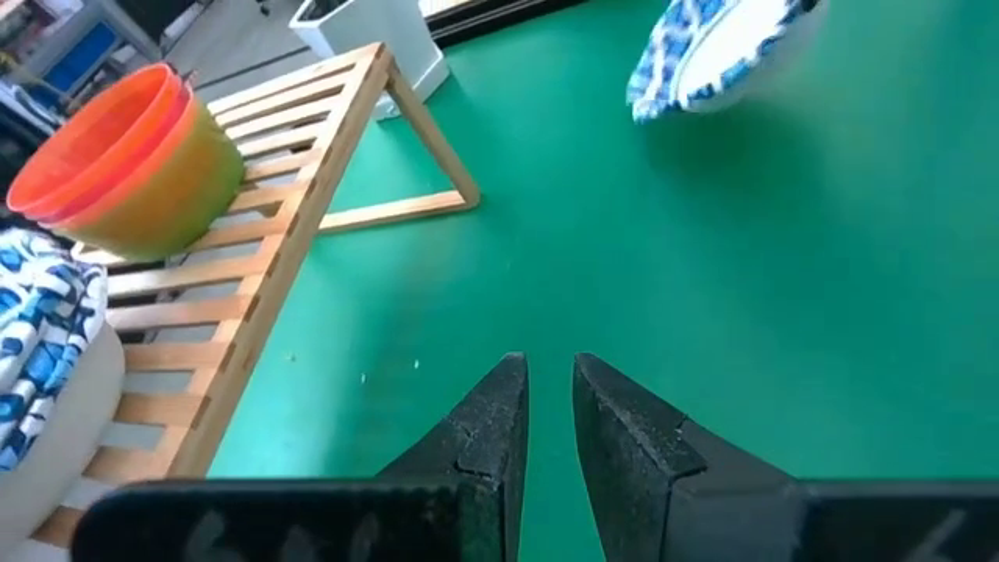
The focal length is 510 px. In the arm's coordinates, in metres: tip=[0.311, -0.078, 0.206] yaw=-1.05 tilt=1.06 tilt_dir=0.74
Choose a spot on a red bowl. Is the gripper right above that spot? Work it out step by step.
Red bowl: at (133, 150)
Where the gripper would land: (670, 553)
Error right in the image ≈ -0.221 m
Error up in the image ≈ 0.172 m
Image right, in the arm's axes = (cos(yaw), sin(yaw)) = (cos(-1.05), sin(-1.05)) = (0.498, -0.867)
Image up, in the arm's axes = (-sin(yaw), cos(yaw)) = (0.867, 0.498)
Move = error right × image right + error up × image up = -0.221 × (0.498, -0.867) + 0.172 × (0.867, 0.498) = (0.039, 0.277) m
Target = tip + move = (0.311, -0.078) + (0.039, 0.277) = (0.350, 0.199) m
Distance to move = √(0.039² + 0.277²) = 0.280 m
Lined up (within 0.02 m)? 0.280 ≥ 0.02, so no
